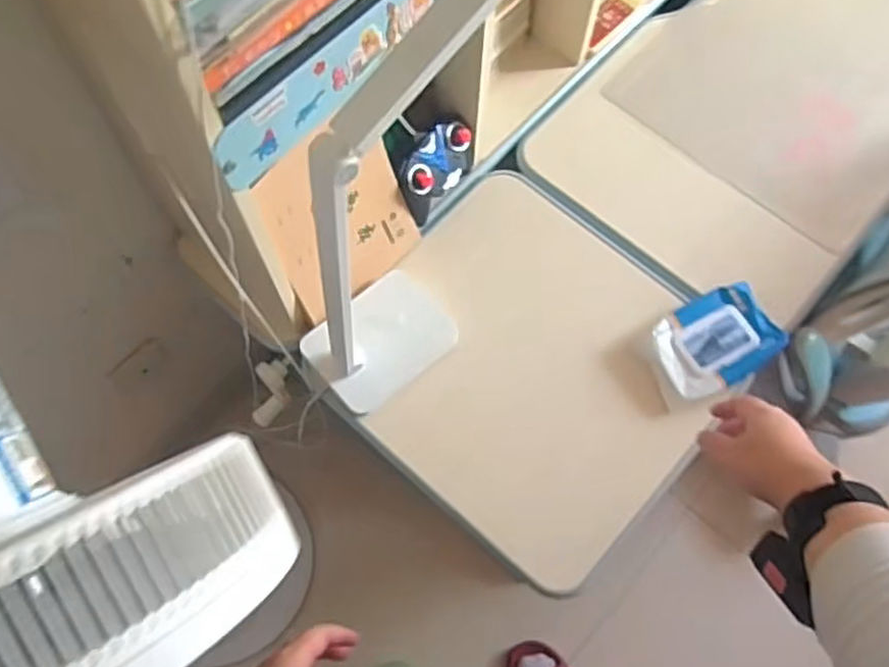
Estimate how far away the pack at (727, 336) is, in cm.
88.4
